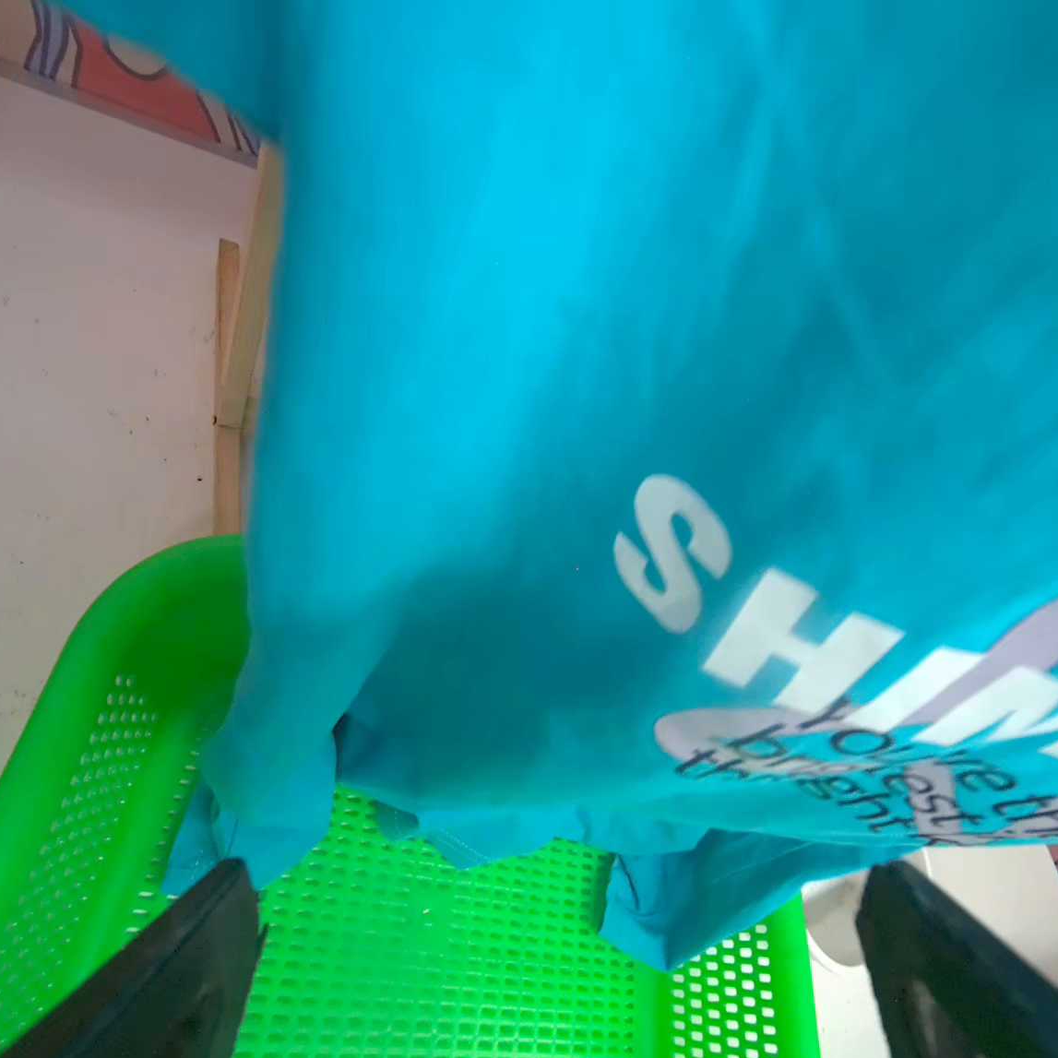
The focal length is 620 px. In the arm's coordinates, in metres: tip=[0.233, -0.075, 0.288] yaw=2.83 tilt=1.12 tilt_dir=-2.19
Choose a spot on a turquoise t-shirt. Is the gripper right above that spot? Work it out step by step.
Turquoise t-shirt: pixel (848, 451)
Where the gripper would land: (252, 938)
Error right in the picture ≈ 0.010 m
Error up in the picture ≈ 0.045 m
Picture right, in the arm's axes = (cos(yaw), sin(yaw)) = (cos(2.83), sin(2.83)) = (-0.952, 0.307)
Picture up, in the arm's axes = (-sin(yaw), cos(yaw)) = (-0.307, -0.952)
Move = error right * picture right + error up * picture up = 0.010 * (-0.952, 0.307) + 0.045 * (-0.307, -0.952) = (-0.023, -0.040) m
Target = tip + move = (0.233, -0.075) + (-0.023, -0.040) = (0.210, -0.115) m
Distance to move = sqrt((-0.023)^2 + (-0.040)^2) = 0.046 m
Lined up (within 0.02 m)? 0.046 >= 0.02, so no
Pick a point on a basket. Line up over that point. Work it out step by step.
Basket: pixel (442, 985)
Where the gripper would land: (252, 938)
Error right in the picture ≈ 0.096 m
Error up in the picture ≈ -0.018 m
Picture right, in the arm's axes = (cos(yaw), sin(yaw)) = (cos(2.83), sin(2.83)) = (-0.952, 0.307)
Picture up, in the arm's axes = (-sin(yaw), cos(yaw)) = (-0.307, -0.952)
Move = error right * picture right + error up * picture up = 0.096 * (-0.952, 0.307) + (-0.018) * (-0.307, -0.952) = (-0.086, 0.047) m
Target = tip + move = (0.233, -0.075) + (-0.086, 0.047) = (0.147, -0.028) m
Distance to move = sqrt((-0.086)^2 + 0.047^2) = 0.098 m
Lined up to begin with (within 0.02 m)? 0.098 >= 0.02, so no
